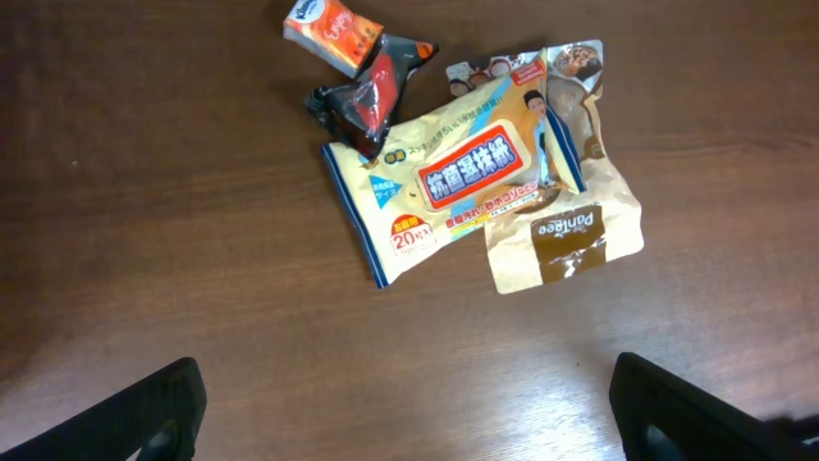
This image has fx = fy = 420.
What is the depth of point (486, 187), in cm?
34.8
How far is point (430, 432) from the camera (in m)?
0.383
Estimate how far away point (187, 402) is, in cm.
8.9
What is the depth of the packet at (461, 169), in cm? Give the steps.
Real size ≈ 18.5 cm
Opposite edges: (351, 217), (550, 131)
Size in the image = √((550 − 351)² + (217 − 131)²) = 217 px
Distance from the camera = focal length × real size ÷ size in the image = 420 × 18.5 ÷ 217 = 35.8 cm
